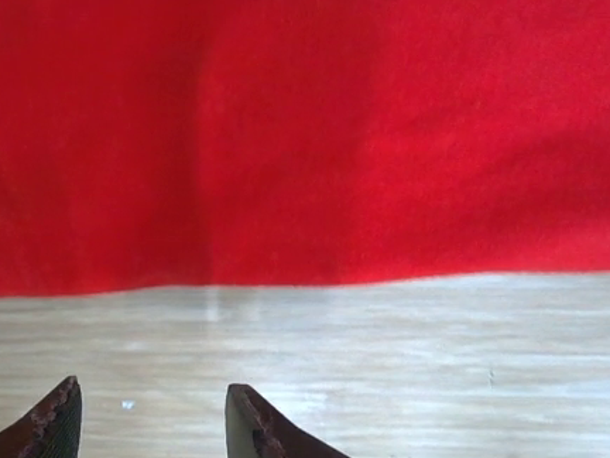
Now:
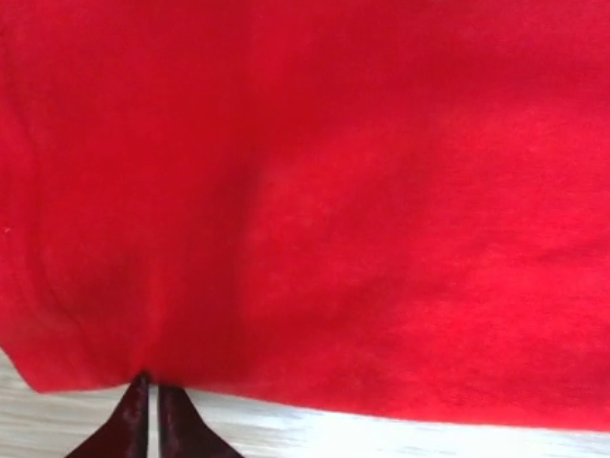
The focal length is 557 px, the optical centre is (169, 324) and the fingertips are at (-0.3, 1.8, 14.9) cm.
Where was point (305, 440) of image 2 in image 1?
[237, 329]
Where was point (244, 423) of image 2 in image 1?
[181, 319]
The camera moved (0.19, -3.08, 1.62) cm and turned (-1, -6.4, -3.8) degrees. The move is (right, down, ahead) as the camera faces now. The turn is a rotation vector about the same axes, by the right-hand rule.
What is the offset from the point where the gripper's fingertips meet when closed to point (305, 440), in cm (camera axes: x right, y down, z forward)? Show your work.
Same point in image 1: (237, 329)
Lens distortion: small
Corrected for the turn = (237, 329) rotated by (1, 6.4, 3.8) degrees = (301, 326)
Parallax in y = 326 − 440 = -114 px
Pixels from centre = 326 − 324 = 2 px
Depth = (focal length × move down − pixels from centre × move ahead) ÷ parallax = (557 × (-3.08) − 2 × 1.62) ÷ (-114) = (-1715.56 − 3.24) ÷ (-114) = -1718.8 ÷ (-114) = 15.1 cm
Right of the camera = (x − centre x) × depth ÷ focal length = (305 − 169) × 15.1 ÷ 557 = 3.7 cm
Down from the camera = (y − centre y) × depth ÷ focal length = (440 − 324) × 15.1 ÷ 557 = 3.1 cm
From the fingertips = (right, down, depth) − fingertips = (3.7, 3.1, 15.1) − (-0.3, 1.8, 14.9) = (4.0, 1.3, 0.2) cm
Would closing now pinch that exact spot? maybe
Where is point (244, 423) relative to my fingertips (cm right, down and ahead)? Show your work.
Same point in image 1: (181, 319)
Lens distortion: small
Corrected for the turn = (181, 319) rotated by (1, 6.4, 3.8) degrees = (244, 312)
Parallax in y = 312 − 423 = -111 px
Pixels from centre = 312 − 324 = -12 px
Depth = (focal length × move down − pixels from centre × move ahead) ÷ parallax = (557 × (-3.08) − (-12) × 1.62) ÷ (-111) = (-1715.56 − (-19.44)) ÷ (-111) = -1696.12 ÷ (-111) = 15.3 cm
Right of the camera = (x − centre x) × depth ÷ focal length = (244 − 169) × 15.3 ÷ 557 = 2.1 cm
Down from the camera = (y − centre y) × depth ÷ focal length = (423 − 324) × 15.3 ÷ 557 = 2.7 cm
From the fingertips = (right, down, depth) − fingertips = (2.1, 2.7, 15.3) − (-0.3, 1.8, 14.9) = (2.4, 0.9, 0.4) cm
Would closing now pinch that exact spot? maybe
